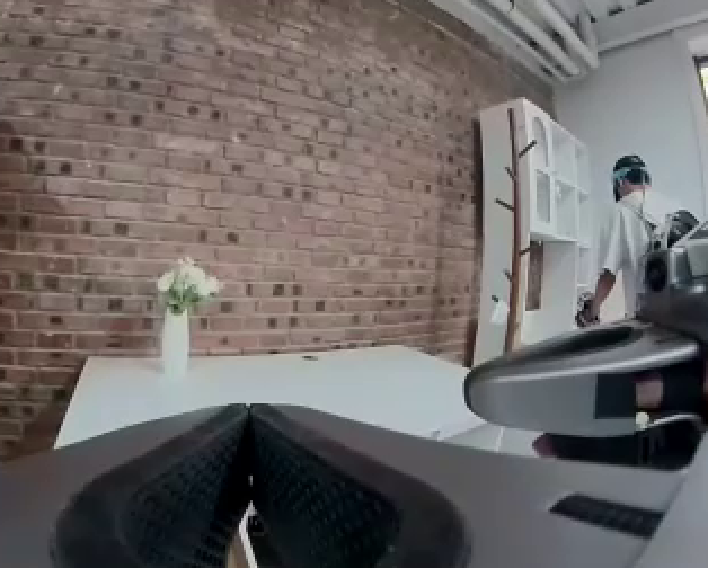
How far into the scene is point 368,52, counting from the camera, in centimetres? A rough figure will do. 135 centimetres
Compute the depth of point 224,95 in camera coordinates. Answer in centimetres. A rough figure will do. 98 centimetres
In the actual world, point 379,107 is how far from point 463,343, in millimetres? 1271 millimetres
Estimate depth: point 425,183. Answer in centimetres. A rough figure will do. 160 centimetres
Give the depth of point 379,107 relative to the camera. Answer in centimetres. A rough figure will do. 140 centimetres
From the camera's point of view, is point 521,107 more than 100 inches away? no
